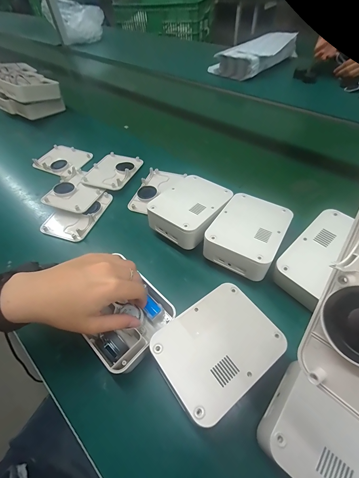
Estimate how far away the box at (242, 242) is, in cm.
35.6
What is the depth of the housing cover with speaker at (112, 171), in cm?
52.1
